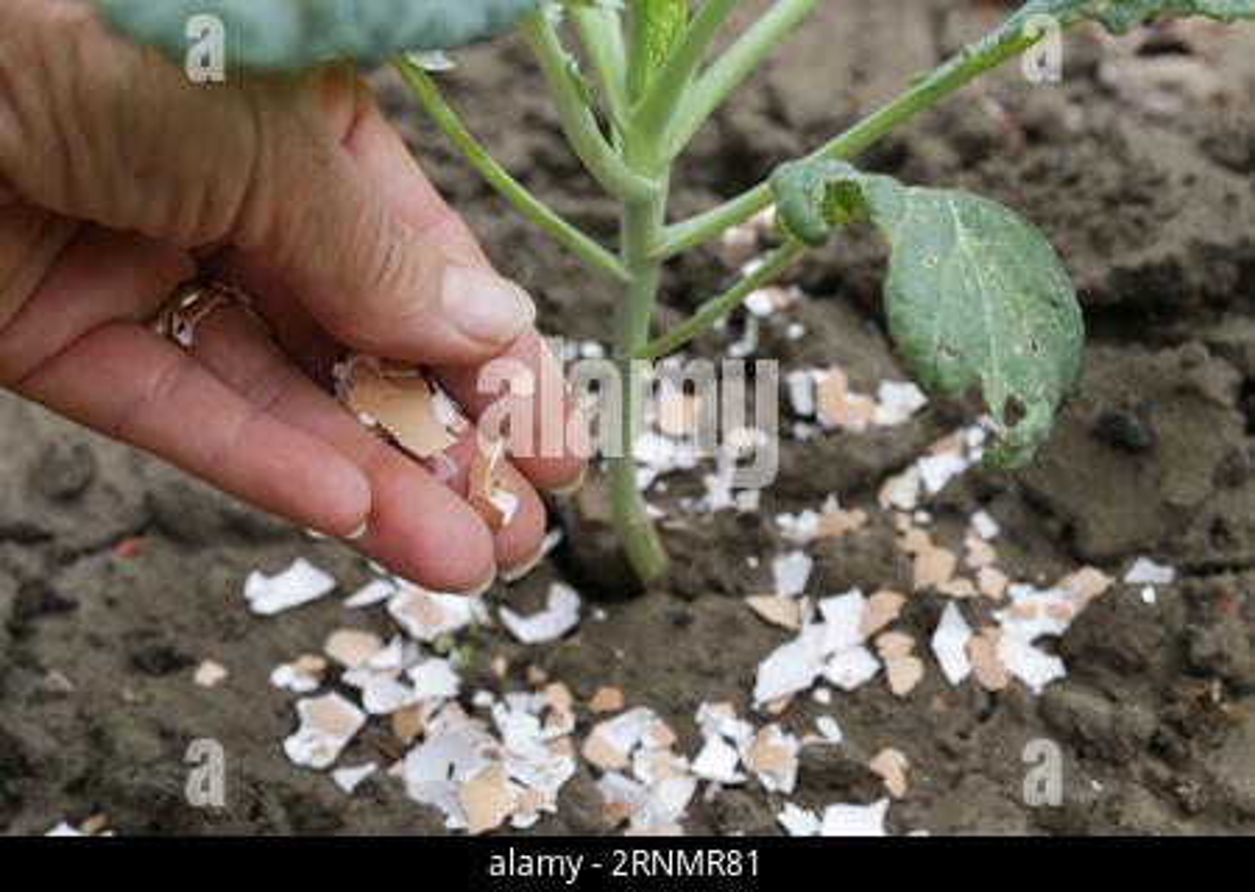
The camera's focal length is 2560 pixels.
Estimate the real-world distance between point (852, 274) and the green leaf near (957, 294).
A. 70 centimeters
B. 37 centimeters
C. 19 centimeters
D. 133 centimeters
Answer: C.
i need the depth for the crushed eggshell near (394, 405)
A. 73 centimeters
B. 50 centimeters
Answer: B.
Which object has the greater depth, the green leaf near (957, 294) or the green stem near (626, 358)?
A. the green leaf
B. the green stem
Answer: B.
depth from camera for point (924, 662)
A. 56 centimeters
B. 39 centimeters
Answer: A.
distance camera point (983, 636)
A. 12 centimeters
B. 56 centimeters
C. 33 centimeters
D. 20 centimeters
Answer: B.
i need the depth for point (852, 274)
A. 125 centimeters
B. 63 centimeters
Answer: B.
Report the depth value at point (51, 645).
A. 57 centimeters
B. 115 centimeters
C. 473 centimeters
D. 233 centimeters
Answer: A.
